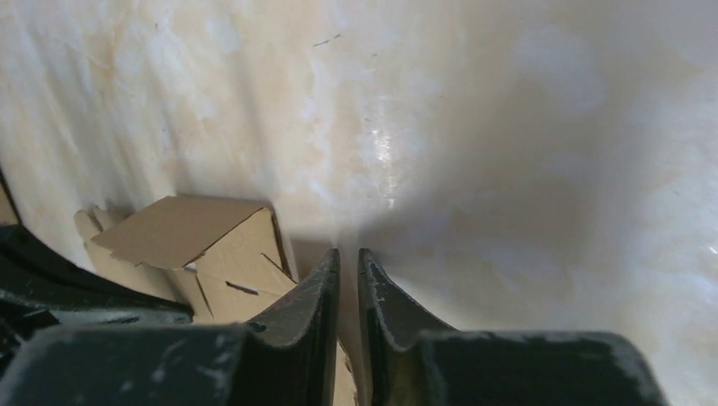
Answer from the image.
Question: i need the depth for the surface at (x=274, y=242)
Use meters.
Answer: 0.180m or so.

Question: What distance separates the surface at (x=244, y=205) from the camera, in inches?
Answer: 7.2in from the camera.

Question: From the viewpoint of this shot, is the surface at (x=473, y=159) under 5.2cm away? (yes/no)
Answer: no

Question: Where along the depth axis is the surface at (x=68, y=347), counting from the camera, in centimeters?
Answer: It's roughly 3.2cm from the lens.

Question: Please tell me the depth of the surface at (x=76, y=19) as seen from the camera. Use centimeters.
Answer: The depth is 21.7cm.

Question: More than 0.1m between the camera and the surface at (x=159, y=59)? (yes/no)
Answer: yes

